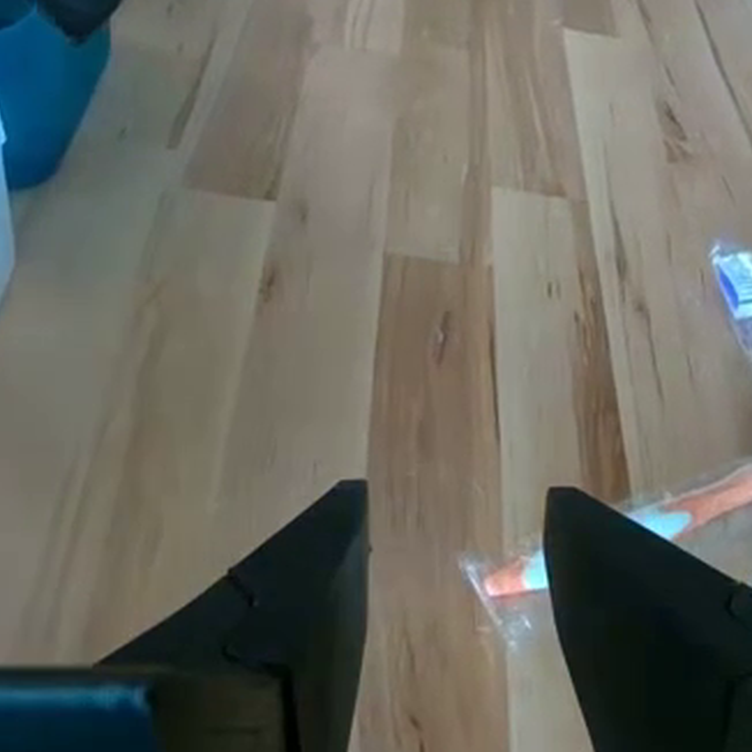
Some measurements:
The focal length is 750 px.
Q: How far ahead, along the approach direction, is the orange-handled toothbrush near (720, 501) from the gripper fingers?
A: 5.1 in more.
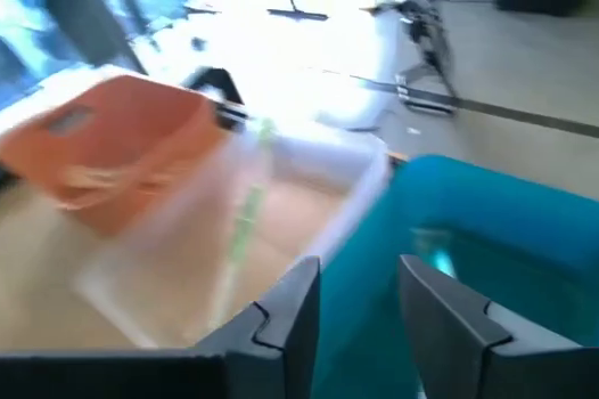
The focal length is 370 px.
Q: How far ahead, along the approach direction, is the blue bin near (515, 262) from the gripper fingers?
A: 4.3 in more.
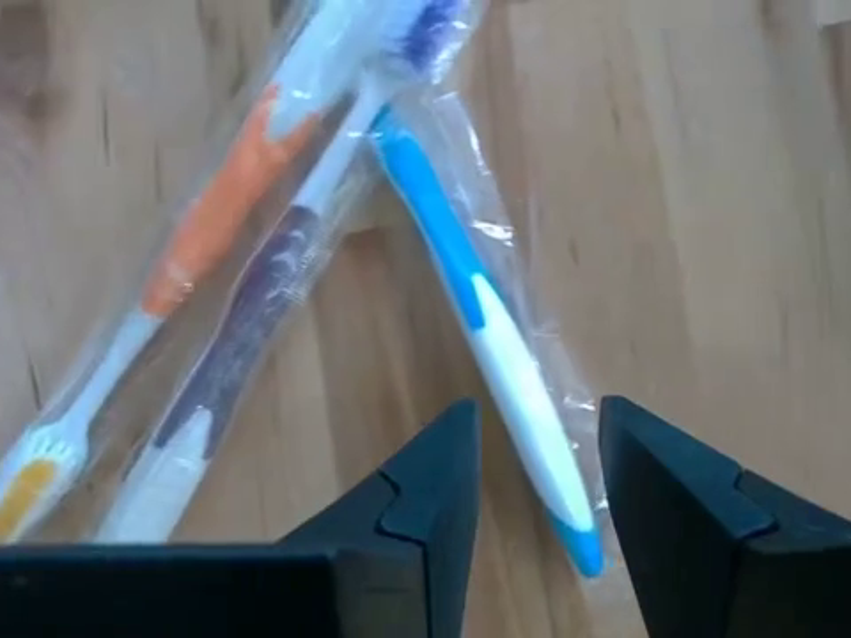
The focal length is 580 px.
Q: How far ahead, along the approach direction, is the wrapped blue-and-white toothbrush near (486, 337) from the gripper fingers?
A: 0.8 in more.
